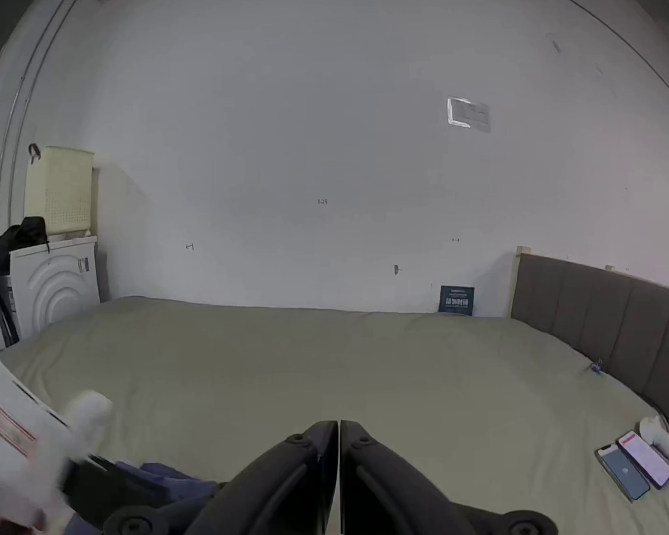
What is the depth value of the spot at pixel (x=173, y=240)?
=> Looking through the camera, the spot at pixel (x=173, y=240) is about 1170 millimeters away.
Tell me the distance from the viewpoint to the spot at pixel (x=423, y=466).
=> The spot at pixel (x=423, y=466) appears at a camera distance of 301 millimeters.
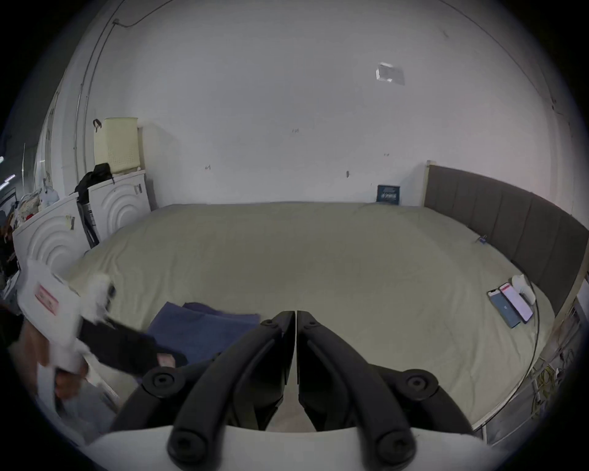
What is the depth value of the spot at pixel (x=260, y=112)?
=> Looking through the camera, the spot at pixel (x=260, y=112) is about 921 millimeters away.
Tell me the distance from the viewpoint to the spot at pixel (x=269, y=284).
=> The spot at pixel (x=269, y=284) appears at a camera distance of 380 millimeters.
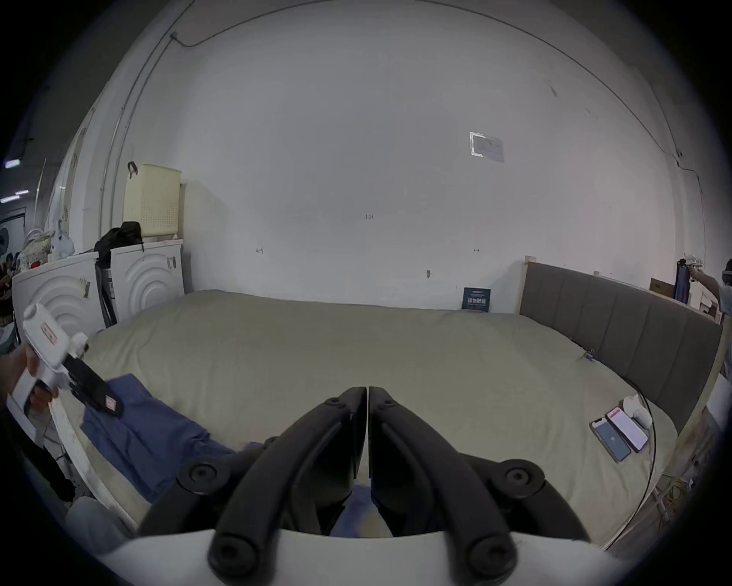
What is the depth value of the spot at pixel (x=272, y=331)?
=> Looking through the camera, the spot at pixel (x=272, y=331) is about 718 millimeters away.
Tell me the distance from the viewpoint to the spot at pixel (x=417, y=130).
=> The spot at pixel (x=417, y=130) appears at a camera distance of 951 millimeters.
